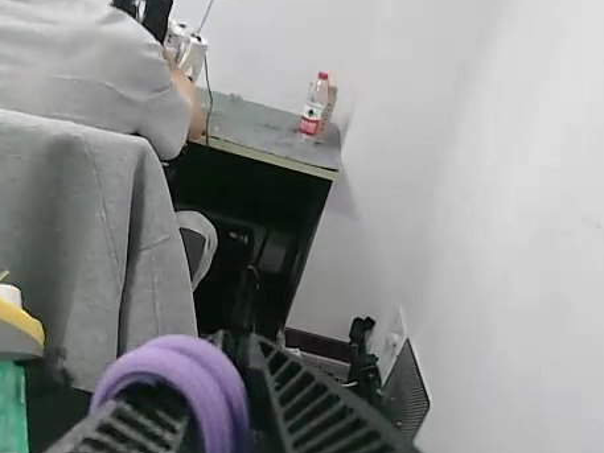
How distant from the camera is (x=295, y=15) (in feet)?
6.516

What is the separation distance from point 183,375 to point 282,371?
20 millimetres

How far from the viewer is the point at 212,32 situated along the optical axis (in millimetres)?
2014

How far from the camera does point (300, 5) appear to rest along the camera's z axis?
6.477 ft

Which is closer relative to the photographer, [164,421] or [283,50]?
[164,421]

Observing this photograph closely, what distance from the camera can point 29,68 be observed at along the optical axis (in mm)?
878

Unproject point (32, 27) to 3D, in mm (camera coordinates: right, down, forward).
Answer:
(-393, -290, 879)

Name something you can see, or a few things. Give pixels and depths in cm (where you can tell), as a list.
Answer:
- purple fabric loop strap [212, 398]: 10.7 cm
- grey-draped chair [23, 237]

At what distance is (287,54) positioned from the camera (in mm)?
2033

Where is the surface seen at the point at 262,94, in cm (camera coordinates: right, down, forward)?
(-13.8, -45.8, 208.5)

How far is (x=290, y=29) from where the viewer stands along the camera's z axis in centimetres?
200.3

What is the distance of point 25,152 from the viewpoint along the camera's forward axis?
2.106 feet

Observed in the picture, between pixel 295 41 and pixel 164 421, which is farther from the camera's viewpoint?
pixel 295 41

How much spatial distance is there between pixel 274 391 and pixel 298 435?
0.014 metres

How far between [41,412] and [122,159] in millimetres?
287

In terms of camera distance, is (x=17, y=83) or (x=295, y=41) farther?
(x=295, y=41)

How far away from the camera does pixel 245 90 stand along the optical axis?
2.084 metres

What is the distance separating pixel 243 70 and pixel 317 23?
293mm
